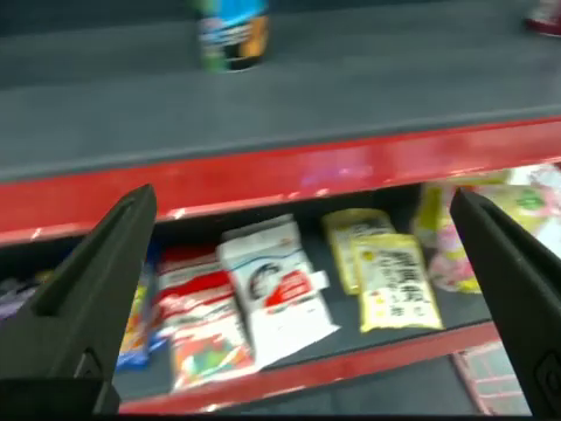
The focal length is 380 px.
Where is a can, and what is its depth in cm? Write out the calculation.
Pixel: (233, 18)
Edges: (200, 35), (267, 35)
Size in pixels = 267 - 200 = 67 px
Actual size ≈ 6.4 cm
Distance from the camera = focal length · actual size / size in pixels = 380 · 6.4 / 67 = 36.3 cm
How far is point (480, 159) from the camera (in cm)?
32.0
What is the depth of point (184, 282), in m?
0.646
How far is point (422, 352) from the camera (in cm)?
64.0
